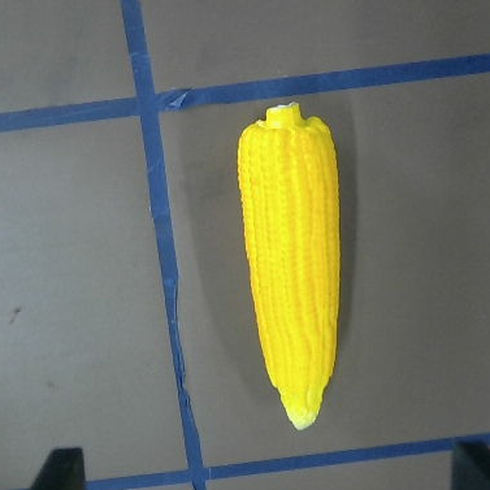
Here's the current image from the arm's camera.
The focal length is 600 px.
Input: Can you confirm the corn at (x=287, y=174) lies to the right of the end effector?
(1) No (2) Yes
Output: (2)
Input: Give the along-axis distance from the fingertip plane to the corn at (x=287, y=174).
(1) 14.2 cm (2) 22.6 cm
Output: (1)
Input: What's the image-vertical offset of the corn at (x=287, y=174) from the gripper's line in the wrist camera?
(1) up 7.6 cm (2) down 7.6 cm
Output: (1)
